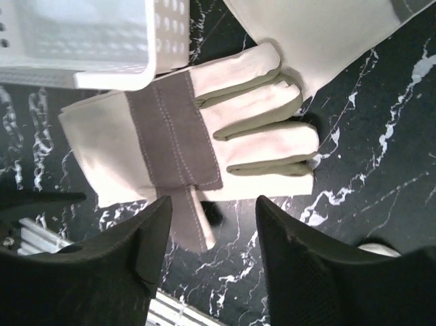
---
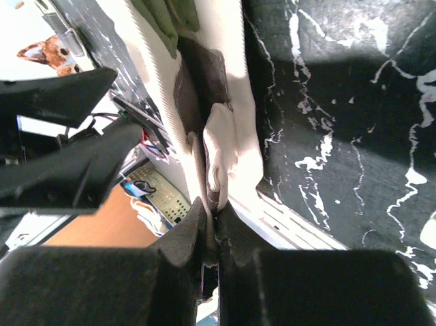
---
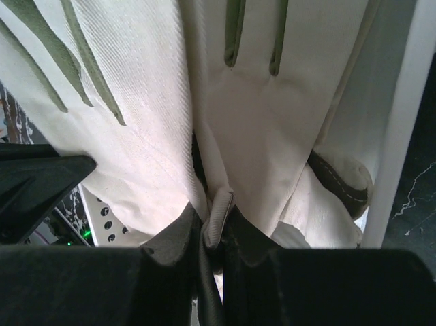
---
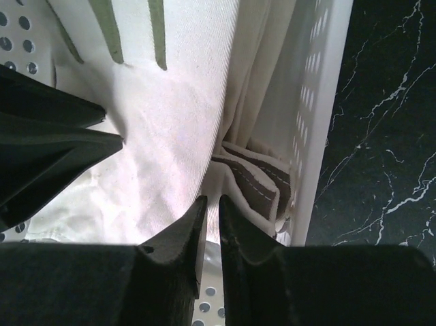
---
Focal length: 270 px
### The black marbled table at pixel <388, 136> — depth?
16.7 cm.

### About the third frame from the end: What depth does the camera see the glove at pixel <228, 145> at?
14.8 cm.

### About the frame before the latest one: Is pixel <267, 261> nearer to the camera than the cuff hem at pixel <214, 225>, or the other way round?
Pixel <267, 261>.

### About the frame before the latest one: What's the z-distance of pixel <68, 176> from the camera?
17.5 cm.

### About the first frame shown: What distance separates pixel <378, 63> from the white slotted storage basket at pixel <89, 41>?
26.4 cm.

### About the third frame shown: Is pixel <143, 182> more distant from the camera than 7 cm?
Yes.

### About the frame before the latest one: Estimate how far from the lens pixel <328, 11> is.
9.5 cm.

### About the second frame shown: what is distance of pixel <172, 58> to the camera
13.5 cm.

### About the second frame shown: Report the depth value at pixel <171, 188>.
82.6 cm.

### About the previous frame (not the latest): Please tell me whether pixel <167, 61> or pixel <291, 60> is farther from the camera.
Pixel <291, 60>.

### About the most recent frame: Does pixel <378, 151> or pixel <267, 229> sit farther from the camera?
Pixel <378, 151>.

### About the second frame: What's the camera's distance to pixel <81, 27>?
36.9 cm.

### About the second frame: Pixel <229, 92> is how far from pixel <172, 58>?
3.4 cm.

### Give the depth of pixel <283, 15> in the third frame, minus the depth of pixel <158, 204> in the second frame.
-70.2 cm.

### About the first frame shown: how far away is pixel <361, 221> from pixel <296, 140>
10.3 cm.

